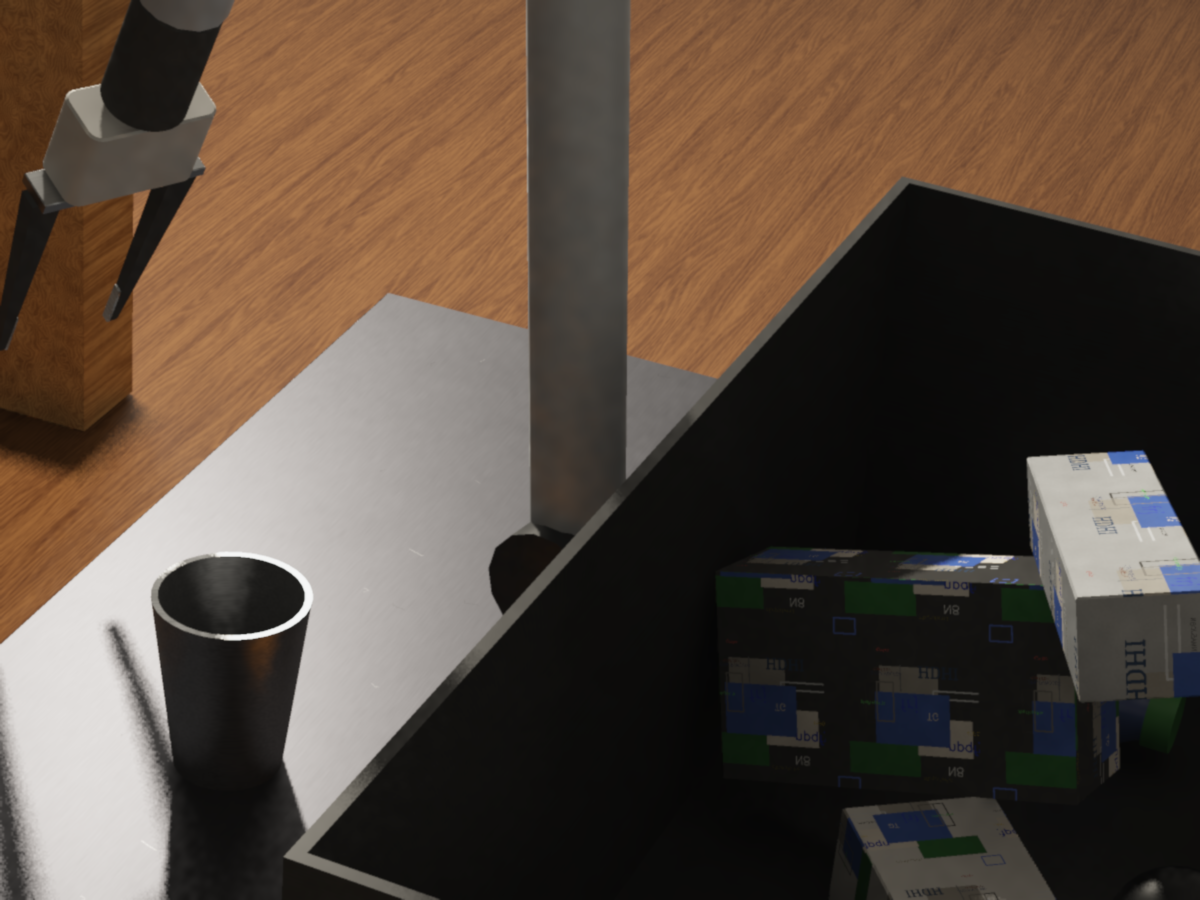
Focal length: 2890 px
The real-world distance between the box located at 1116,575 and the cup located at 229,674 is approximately 0.40 meters.
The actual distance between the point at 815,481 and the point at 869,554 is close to 0.11 meters.
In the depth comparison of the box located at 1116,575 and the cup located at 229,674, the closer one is the box.
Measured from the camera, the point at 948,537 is 1.44 meters away.
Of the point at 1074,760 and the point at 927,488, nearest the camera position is the point at 1074,760.
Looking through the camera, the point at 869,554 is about 1.25 meters away.
